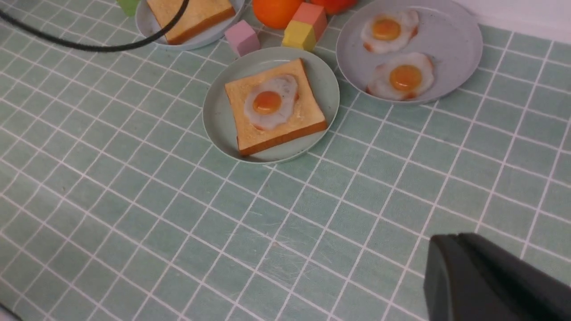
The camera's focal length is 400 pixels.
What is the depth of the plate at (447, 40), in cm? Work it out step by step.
Actual span ≈ 18.6 cm
Edges: (337, 52), (482, 52)
Span in pixels = 482 - 337 = 145 px
Distance from the camera = focal length × actual span / span in pixels = 400 × 18.6 / 145 = 51.3 cm
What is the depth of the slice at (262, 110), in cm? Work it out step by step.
Actual span ≈ 11.0 cm
Edges: (234, 120), (313, 93)
Span in pixels = √((313 - 234)² + (120 - 93)²) = 83 px
Distance from the camera = focal length × actual span / span in pixels = 400 × 11.0 / 83 = 53.0 cm
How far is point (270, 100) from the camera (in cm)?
53.4
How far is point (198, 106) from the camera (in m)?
0.590
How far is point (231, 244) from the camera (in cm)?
47.9
